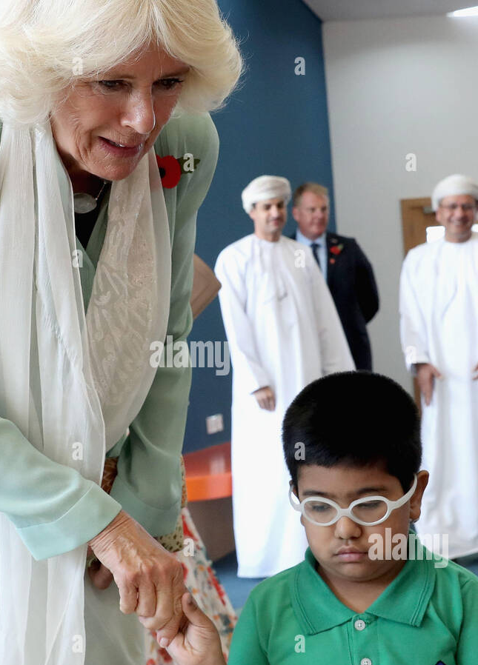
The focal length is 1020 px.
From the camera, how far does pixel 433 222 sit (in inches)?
355

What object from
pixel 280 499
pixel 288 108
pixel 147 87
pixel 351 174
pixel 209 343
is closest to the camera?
pixel 147 87

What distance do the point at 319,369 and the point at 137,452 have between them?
11.9 ft

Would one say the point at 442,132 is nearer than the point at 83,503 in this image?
No

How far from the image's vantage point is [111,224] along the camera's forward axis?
1.37 meters

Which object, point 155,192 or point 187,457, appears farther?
point 187,457

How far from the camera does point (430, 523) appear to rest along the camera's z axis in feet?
16.7

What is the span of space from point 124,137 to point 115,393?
0.36 metres

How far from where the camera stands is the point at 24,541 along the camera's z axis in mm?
1242

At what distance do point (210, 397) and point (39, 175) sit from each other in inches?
173

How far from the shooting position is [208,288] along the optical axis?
293cm

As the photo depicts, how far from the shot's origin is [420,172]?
30.1 ft

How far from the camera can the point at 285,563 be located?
188 inches

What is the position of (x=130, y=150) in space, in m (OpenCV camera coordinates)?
(-0.13, -0.22, 1.22)

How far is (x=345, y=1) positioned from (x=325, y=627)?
25.2ft

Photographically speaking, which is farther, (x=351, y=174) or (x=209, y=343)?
(x=351, y=174)

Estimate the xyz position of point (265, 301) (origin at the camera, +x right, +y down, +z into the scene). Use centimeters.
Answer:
(13, -15, 497)

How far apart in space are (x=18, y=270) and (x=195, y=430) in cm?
419

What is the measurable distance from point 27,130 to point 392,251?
7740 mm

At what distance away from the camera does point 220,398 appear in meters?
5.82

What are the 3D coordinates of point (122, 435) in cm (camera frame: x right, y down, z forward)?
(-16, 14, 140)

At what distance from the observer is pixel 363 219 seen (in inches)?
352

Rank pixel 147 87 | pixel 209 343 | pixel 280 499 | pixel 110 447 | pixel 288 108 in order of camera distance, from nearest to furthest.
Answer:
pixel 147 87 → pixel 110 447 → pixel 280 499 → pixel 209 343 → pixel 288 108
